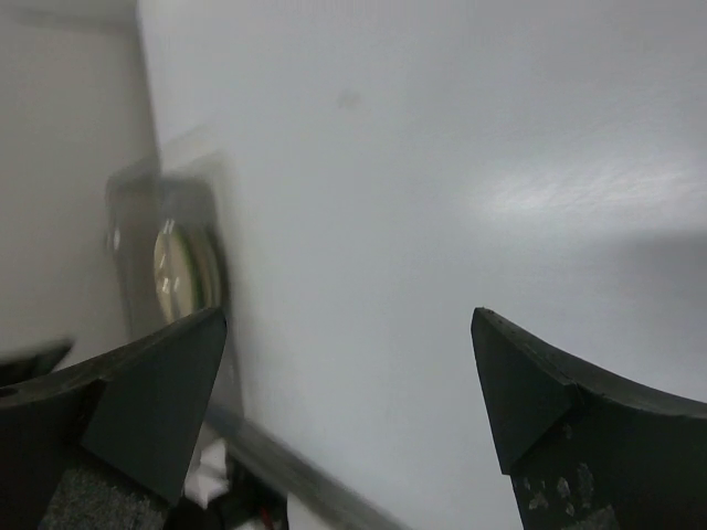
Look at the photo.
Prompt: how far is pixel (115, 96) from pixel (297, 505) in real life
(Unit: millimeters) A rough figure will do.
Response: My estimate is 748 millimeters.

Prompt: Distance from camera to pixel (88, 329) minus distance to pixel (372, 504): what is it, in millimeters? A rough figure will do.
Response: The gap is 332 millimeters.

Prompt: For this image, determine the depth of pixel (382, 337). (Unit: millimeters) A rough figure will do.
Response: 380 millimeters from the camera.

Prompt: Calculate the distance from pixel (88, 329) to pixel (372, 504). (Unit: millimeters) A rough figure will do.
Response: Straight line: 611 millimeters.

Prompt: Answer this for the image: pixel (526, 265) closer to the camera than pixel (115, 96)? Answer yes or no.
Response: Yes.

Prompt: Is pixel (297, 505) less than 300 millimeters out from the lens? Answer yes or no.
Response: No.

